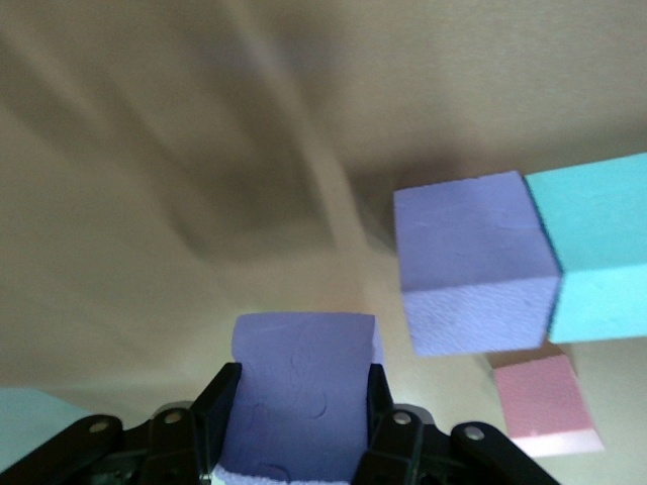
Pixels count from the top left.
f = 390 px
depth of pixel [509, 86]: 15.3 centimetres.
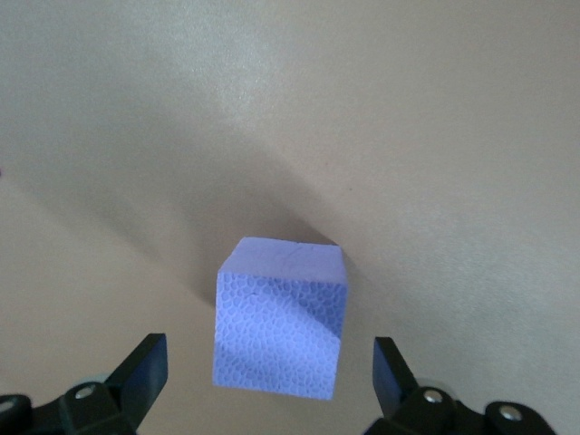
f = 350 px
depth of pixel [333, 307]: 15.7 centimetres.
